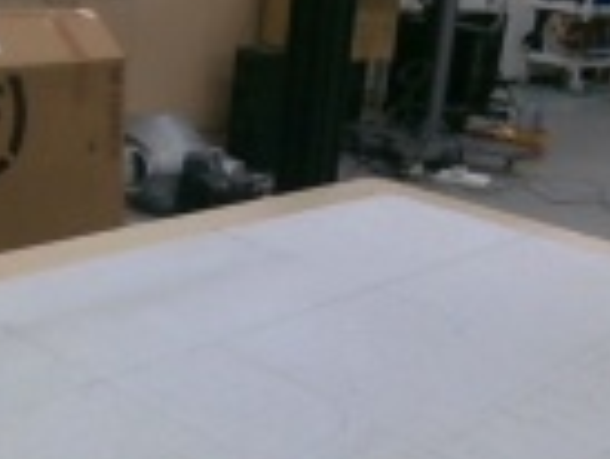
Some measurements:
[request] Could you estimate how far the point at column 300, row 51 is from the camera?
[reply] 161.4 centimetres
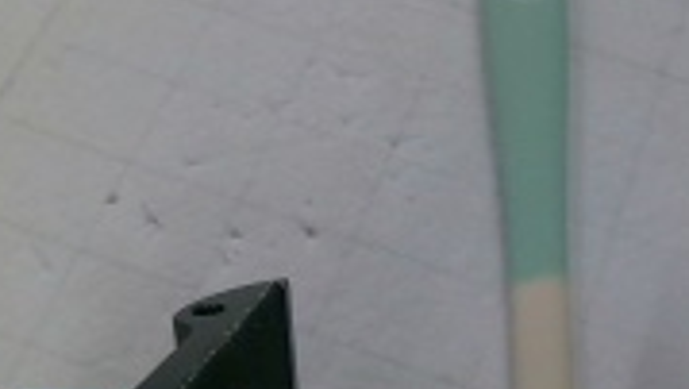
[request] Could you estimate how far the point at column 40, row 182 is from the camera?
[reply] 17.8 centimetres
